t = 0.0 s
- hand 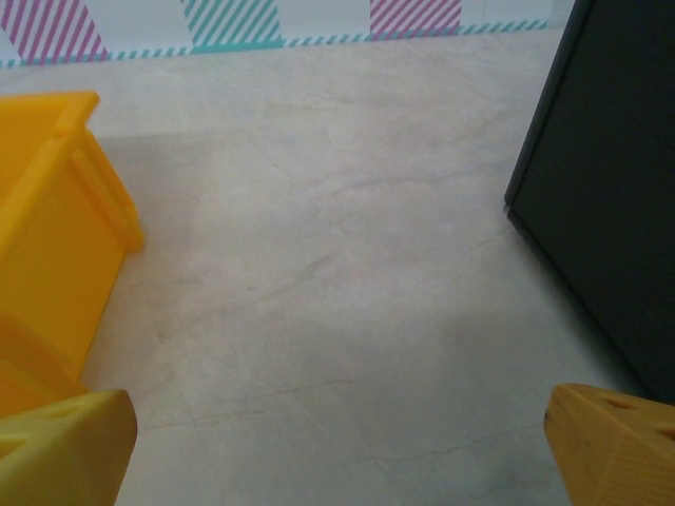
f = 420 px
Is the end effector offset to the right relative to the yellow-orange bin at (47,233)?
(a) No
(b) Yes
b

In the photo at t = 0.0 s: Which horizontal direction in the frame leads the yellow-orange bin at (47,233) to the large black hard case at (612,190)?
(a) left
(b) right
b

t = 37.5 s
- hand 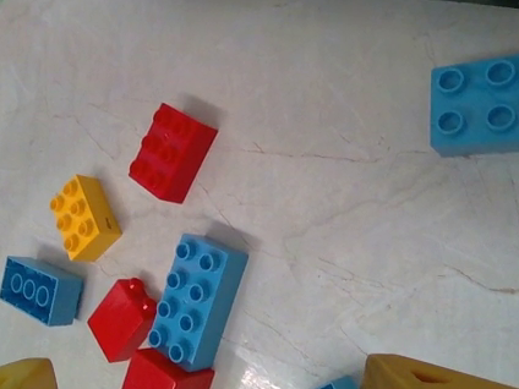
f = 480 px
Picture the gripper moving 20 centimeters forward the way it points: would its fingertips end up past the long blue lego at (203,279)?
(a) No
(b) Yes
b

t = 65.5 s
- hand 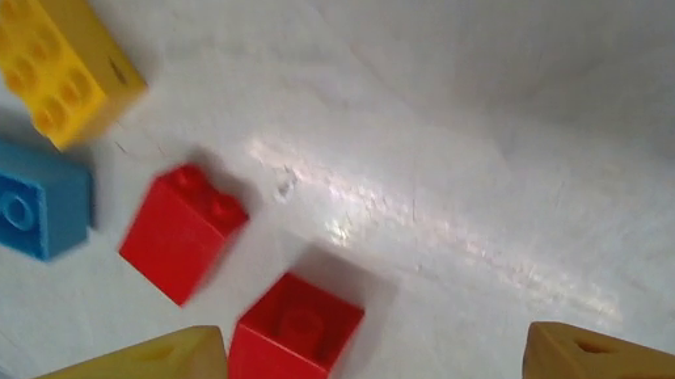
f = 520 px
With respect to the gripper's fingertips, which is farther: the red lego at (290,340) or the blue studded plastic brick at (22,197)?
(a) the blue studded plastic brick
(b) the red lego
a

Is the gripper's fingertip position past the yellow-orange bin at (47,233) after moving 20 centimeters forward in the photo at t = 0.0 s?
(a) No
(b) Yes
b

